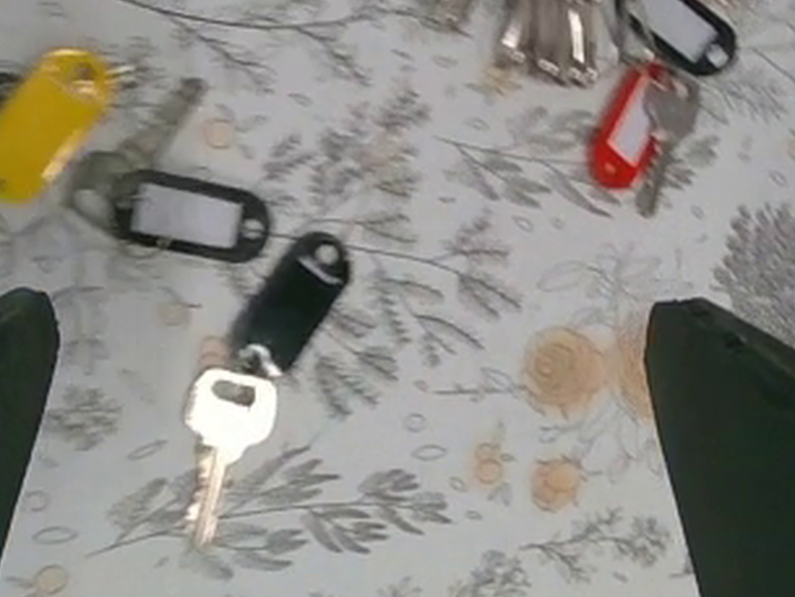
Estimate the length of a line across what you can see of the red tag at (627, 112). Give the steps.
Real size ≈ 4.2 cm
Endpoints: (620, 189), (631, 70)
Size in pixels = sqrt((631 - 620)^2 + (189 - 70)^2) = 120 px
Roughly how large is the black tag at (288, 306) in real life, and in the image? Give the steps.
Real size ≈ 4.0 cm
Endpoints: (261, 347), (335, 240)
Size in pixels = sqrt((335 - 261)^2 + (347 - 240)^2) = 130 px
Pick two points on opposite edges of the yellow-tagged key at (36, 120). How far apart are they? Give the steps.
Real size ≈ 2.2 cm
Endpoints: (9, 99), (75, 150)
Size in pixels = sqrt((75 - 9)^2 + (150 - 99)^2) = 83 px
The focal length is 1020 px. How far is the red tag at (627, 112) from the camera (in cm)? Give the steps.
Distance = focal length * real size / size in pixels = 1020 * 4.2 / 120 = 35.7 cm
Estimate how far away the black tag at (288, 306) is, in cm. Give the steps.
Distance = focal length * real size / size in pixels = 1020 * 4.0 / 130 = 31.4 cm
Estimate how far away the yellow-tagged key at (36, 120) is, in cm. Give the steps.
Distance = focal length * real size / size in pixels = 1020 * 2.2 / 83 = 27.0 cm
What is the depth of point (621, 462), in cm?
35.3
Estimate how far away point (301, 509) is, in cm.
31.0
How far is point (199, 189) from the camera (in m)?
0.297
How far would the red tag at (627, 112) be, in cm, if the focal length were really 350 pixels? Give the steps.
Distance = focal length * real size / size in pixels = 350 * 4.2 / 120 = 12.2 cm
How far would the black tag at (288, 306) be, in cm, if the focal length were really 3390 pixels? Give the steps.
Distance = focal length * real size / size in pixels = 3390 * 4.0 / 130 = 104.3 cm
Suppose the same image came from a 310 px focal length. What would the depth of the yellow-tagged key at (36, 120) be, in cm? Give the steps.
Distance = focal length * real size / size in pixels = 310 * 2.2 / 83 = 8.2 cm
